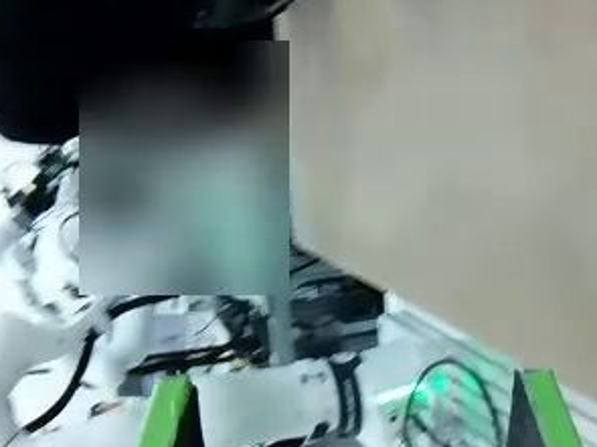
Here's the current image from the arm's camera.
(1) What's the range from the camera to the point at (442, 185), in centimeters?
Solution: 69.5
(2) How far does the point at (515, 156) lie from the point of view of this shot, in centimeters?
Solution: 56.7
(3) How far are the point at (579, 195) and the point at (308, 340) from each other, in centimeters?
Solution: 194.2
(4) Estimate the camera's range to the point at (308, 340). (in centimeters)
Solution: 238.0
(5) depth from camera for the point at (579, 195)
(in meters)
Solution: 0.489
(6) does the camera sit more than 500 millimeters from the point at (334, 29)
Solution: yes
